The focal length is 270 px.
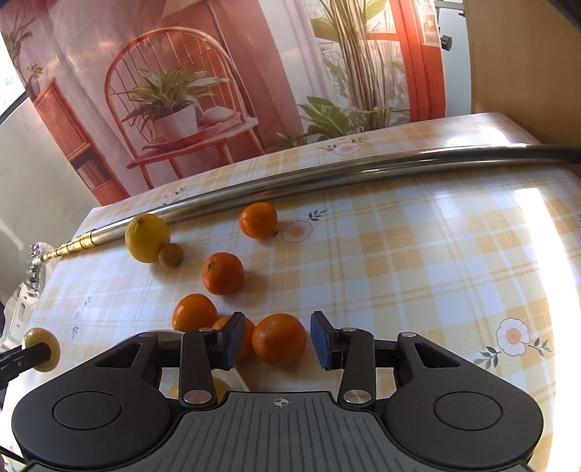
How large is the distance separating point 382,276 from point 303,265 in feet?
0.233

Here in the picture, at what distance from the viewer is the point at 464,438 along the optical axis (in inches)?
1.43

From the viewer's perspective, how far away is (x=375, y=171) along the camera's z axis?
0.270 meters

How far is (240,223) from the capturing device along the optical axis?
270 millimetres

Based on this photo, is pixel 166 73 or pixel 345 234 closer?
pixel 345 234

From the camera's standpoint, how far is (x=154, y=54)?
497mm

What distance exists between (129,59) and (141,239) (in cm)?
60.0

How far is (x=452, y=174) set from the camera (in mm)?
251

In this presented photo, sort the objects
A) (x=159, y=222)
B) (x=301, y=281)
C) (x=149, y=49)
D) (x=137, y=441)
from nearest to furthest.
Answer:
(x=137, y=441) → (x=301, y=281) → (x=159, y=222) → (x=149, y=49)

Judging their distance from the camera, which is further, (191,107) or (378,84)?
(191,107)

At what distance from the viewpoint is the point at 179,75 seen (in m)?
0.551

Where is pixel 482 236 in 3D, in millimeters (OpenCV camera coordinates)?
(184, -16, 193)

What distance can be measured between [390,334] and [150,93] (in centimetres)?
77.3

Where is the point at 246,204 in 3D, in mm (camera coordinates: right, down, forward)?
(-37, -58, 318)

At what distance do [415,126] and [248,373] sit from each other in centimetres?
40.3

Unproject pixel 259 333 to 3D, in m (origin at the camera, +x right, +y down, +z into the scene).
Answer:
(-0.012, 0.054, 0.177)

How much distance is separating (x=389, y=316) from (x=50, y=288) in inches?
21.80

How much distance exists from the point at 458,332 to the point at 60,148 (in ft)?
3.878

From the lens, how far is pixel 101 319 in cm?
28.0

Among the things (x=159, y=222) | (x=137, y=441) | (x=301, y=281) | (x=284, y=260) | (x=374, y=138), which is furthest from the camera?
(x=374, y=138)

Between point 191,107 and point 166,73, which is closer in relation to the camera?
point 166,73

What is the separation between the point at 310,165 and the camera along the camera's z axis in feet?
1.139

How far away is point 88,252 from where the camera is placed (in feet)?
1.315
